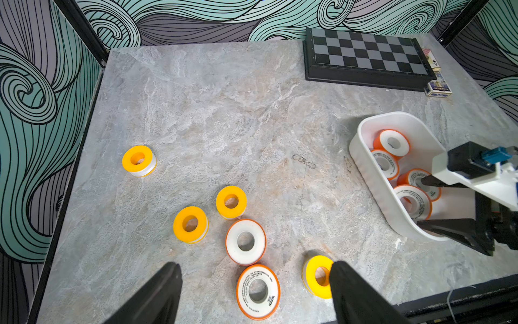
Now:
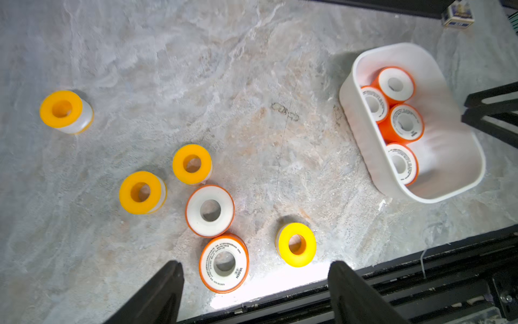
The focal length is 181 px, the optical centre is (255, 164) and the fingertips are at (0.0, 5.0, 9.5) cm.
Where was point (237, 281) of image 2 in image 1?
[269, 309]
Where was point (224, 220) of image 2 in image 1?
[257, 250]
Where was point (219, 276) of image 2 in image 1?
[253, 302]
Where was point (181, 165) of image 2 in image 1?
[222, 202]
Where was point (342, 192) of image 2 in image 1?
[359, 230]
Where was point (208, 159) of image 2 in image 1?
[244, 198]
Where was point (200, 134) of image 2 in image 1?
[236, 178]
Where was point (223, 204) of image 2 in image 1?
[256, 236]
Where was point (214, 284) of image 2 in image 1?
[249, 311]
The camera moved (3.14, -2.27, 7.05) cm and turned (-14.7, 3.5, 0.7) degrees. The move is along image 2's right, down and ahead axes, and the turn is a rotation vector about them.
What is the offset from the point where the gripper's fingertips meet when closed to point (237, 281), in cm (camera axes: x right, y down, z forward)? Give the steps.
Match in image 1: (269, 309)
Lens distortion: small
Corrected for the turn = (269, 309) rotated by (14.7, -3.5, -0.7) degrees = (258, 244)
Parallax in y = 244 - 281 = -37 px
Pixels from centre = 244 - 164 = 80 px
Depth = (focal length * move down - pixels from centre * move ahead) / parallax = (181 * (-2.27) - 80 * 7.05) / (-37) = (-410.87 - 564) / (-37) = -974.87 / (-37) = 26.3 cm
Right of the camera: about -2.7 cm
Down from the camera: about 15.9 cm
From the fingertips = (right, down, depth) - fingertips = (-2.7, 15.9, 26.3) - (0.0, 5.0, 9.5) = (-2.7, 10.9, 16.8) cm
Between the fingers? no
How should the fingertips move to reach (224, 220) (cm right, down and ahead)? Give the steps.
Match in image 1: (257, 250)
Lens distortion: small
Corrected for the turn = (257, 250) rotated by (14.7, -3.5, -0.7) degrees = (247, 198)
Parallax in x = 247 - 224 = 23 px
Pixels from centre = 247 - 255 = -8 px
Depth = (focal length * move right - pixels from centre * move ahead) / parallax = (181 * 3.14 - (-8) * 7.05) / 23 = (568.34 - (-56.4)) / 23 = 624.74 / 23 = 27.2 cm
Right of the camera: about -4.7 cm
Down from the camera: about 7.9 cm
From the fingertips = (right, down, depth) - fingertips = (-4.7, 7.9, 27.2) - (0.0, 5.0, 9.5) = (-4.7, 2.9, 17.7) cm
Between the fingers? no
